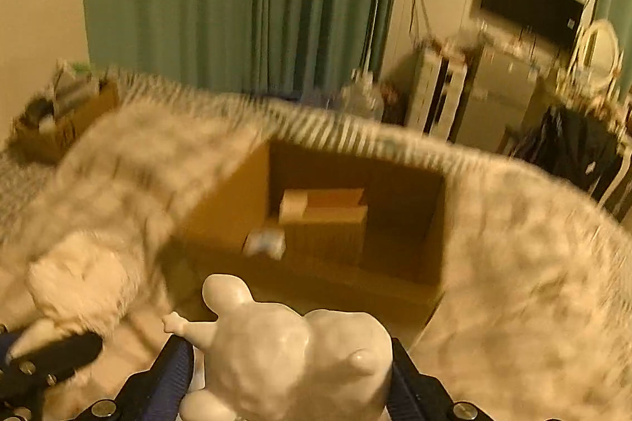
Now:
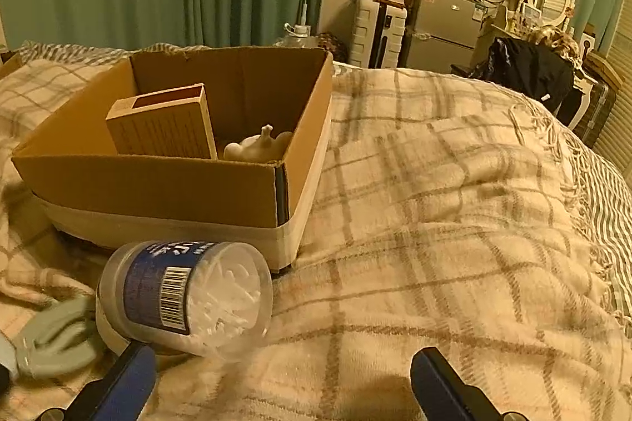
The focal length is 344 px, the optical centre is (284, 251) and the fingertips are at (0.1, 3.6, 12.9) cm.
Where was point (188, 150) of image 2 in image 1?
[342, 255]
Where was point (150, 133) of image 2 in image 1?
[316, 239]
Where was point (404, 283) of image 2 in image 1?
[491, 370]
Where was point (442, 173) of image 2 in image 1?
[517, 278]
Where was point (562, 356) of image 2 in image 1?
out of view
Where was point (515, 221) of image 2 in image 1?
[563, 322]
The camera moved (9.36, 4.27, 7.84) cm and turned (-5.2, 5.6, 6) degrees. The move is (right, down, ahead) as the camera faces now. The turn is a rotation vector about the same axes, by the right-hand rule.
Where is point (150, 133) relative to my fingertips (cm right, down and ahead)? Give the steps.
Same point in image 1: (316, 239)
Lens distortion: too large to triangulate
Depth by eye: about 22.4 cm
Right of the camera: about -9.6 cm
Down from the camera: about -8.5 cm
From the fingertips = (right, down, depth) - fingertips = (-9.6, -8.5, 22.4) - (0.1, 3.6, 12.9) = (-9.7, -12.1, 9.5) cm
Between the fingers? no
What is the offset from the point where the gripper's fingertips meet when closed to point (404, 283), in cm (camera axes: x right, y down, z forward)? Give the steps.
Same point in image 1: (491, 370)
Lens distortion: too large to triangulate
Depth by eye: about 18.9 cm
Right of the camera: about 6.9 cm
Down from the camera: about 1.8 cm
From the fingertips = (right, down, depth) - fingertips = (6.9, 1.8, 18.9) - (0.1, 3.6, 12.9) = (6.8, -1.8, 6.0) cm
Between the fingers? no
